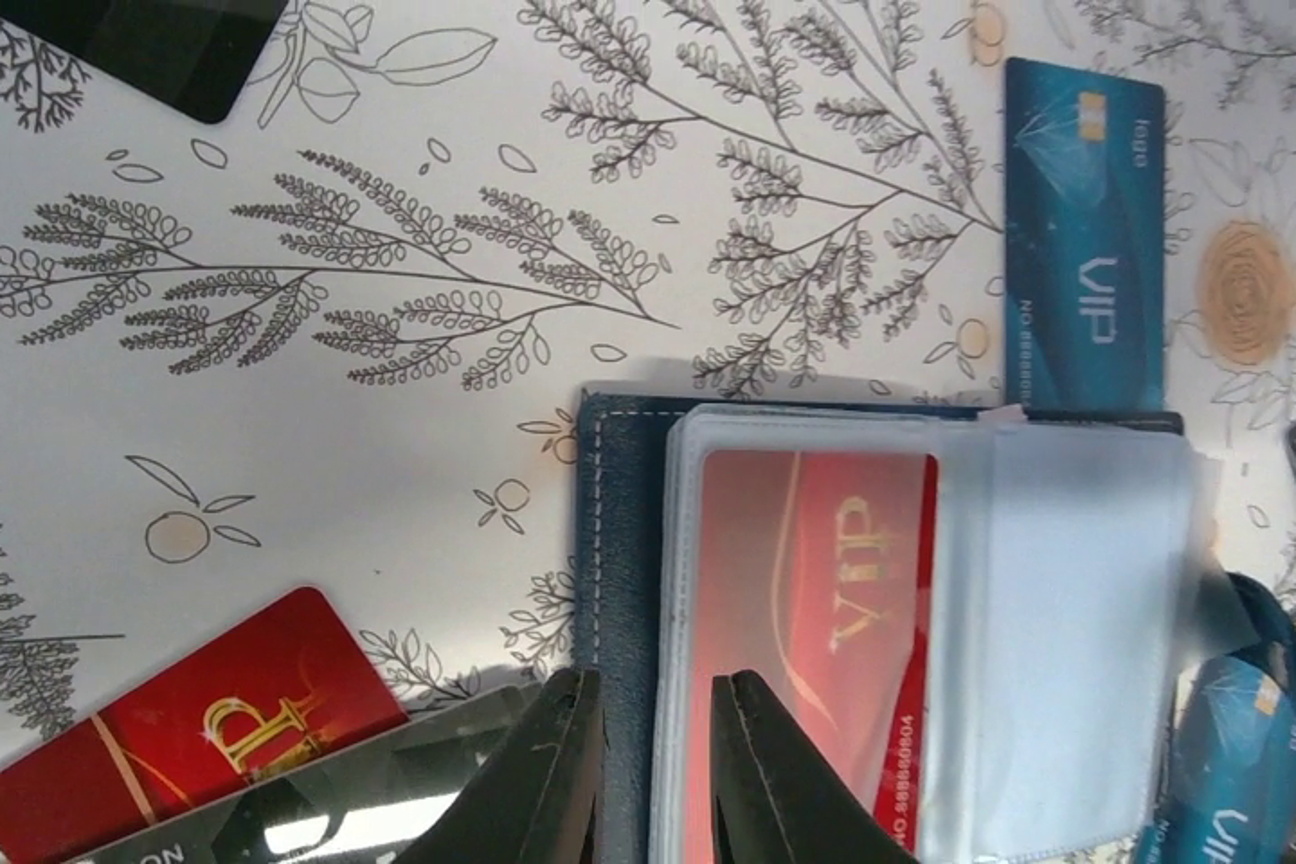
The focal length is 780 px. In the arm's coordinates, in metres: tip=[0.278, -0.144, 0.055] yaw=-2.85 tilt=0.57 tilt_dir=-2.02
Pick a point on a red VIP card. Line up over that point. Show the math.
Red VIP card: at (814, 575)
Where the gripper would land: (554, 617)
Error right in the image ≈ 0.045 m
Error up in the image ≈ 0.005 m
Image right, in the arm's axes = (cos(yaw), sin(yaw)) = (cos(-2.85), sin(-2.85)) = (-0.958, -0.287)
Image up, in the arm's axes = (-sin(yaw), cos(yaw)) = (0.287, -0.958)
Move = error right × image right + error up × image up = 0.045 × (-0.958, -0.287) + 0.005 × (0.287, -0.958) = (-0.042, -0.018) m
Target = tip + move = (0.278, -0.144) + (-0.042, -0.018) = (0.236, -0.162) m
Distance to move = √((-0.042)² + (-0.018)²) = 0.046 m
Lined up already (within 0.02 m)? 0.046 ≥ 0.02, so no
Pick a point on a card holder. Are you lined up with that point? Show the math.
Card holder: at (1064, 571)
Where the gripper would land: (554, 617)
Error right in the image ≈ 0.111 m
Error up in the image ≈ 0.000 m
Image right, in the arm's axes = (cos(yaw), sin(yaw)) = (cos(-2.85), sin(-2.85)) = (-0.958, -0.287)
Image up, in the arm's axes = (-sin(yaw), cos(yaw)) = (0.287, -0.958)
Move = error right × image right + error up × image up = 0.111 × (-0.958, -0.287) + 0.000 × (0.287, -0.958) = (-0.106, -0.032) m
Target = tip + move = (0.278, -0.144) + (-0.106, -0.032) = (0.172, -0.176) m
Distance to move = √((-0.106)² + (-0.032)²) = 0.111 m
Lined up (within 0.02 m)? 0.111 ≥ 0.02, so no
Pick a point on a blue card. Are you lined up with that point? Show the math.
Blue card: at (1084, 117)
Where the gripper would land: (554, 617)
Error right in the image ≈ 0.130 m
Error up in the image ≈ 0.104 m
Image right, in the arm's axes = (cos(yaw), sin(yaw)) = (cos(-2.85), sin(-2.85)) = (-0.958, -0.287)
Image up, in the arm's axes = (-sin(yaw), cos(yaw)) = (0.287, -0.958)
Move = error right × image right + error up × image up = 0.130 × (-0.958, -0.287) + 0.104 × (0.287, -0.958) = (-0.095, -0.137) m
Target = tip + move = (0.278, -0.144) + (-0.095, -0.137) = (0.183, -0.281) m
Distance to move = √((-0.095)² + (-0.137)²) = 0.167 m
Lined up (within 0.02 m)? 0.167 ≥ 0.02, so no
